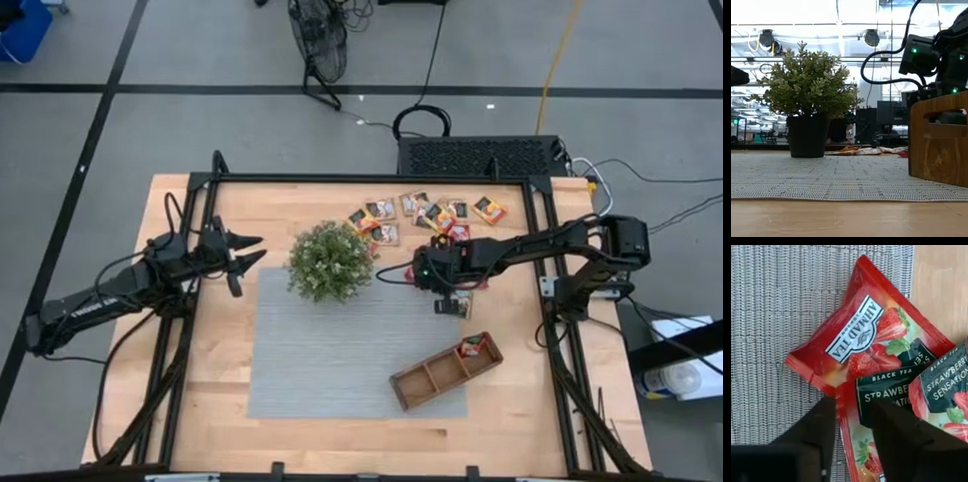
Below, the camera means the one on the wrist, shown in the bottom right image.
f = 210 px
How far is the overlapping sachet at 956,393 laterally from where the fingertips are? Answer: 53 mm right, approximately.
